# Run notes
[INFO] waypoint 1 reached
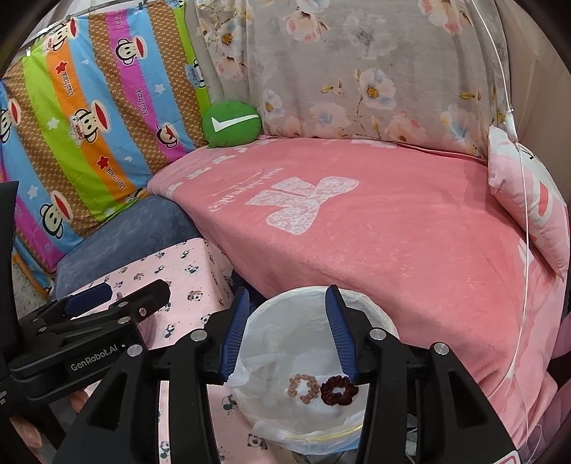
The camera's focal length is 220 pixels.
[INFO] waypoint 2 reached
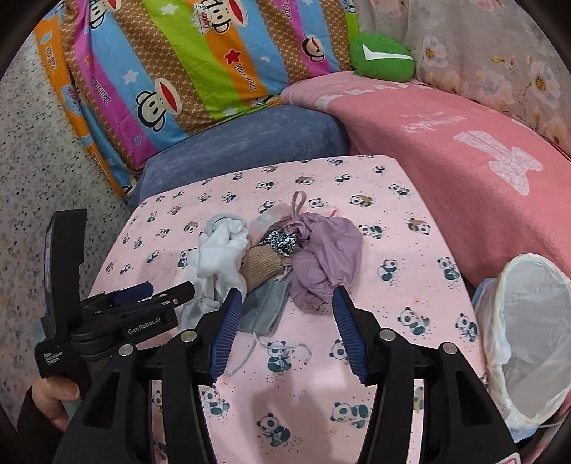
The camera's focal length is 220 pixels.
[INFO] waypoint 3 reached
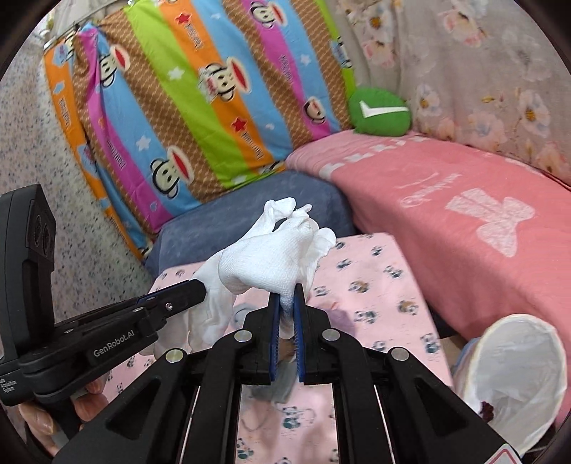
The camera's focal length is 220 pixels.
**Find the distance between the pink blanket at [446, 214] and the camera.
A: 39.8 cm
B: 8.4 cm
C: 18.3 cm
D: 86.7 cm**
A

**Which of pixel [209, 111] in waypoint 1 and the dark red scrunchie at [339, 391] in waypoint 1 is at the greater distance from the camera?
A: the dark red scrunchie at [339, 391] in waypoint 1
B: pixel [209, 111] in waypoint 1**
B

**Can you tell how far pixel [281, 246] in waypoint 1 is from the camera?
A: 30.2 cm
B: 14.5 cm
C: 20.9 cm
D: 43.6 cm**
D

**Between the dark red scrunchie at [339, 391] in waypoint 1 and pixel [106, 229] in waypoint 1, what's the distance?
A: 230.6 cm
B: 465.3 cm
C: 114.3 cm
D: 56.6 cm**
C

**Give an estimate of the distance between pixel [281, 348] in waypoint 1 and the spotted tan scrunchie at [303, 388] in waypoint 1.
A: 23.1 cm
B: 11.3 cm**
B

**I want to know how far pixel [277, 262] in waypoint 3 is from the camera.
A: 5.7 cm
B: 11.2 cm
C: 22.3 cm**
B

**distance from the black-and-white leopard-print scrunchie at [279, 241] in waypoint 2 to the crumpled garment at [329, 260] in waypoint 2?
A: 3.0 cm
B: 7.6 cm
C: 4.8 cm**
B

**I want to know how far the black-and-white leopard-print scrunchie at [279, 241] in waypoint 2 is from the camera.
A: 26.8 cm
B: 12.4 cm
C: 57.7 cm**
A

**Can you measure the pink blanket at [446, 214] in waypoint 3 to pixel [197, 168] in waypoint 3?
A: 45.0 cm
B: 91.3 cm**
B

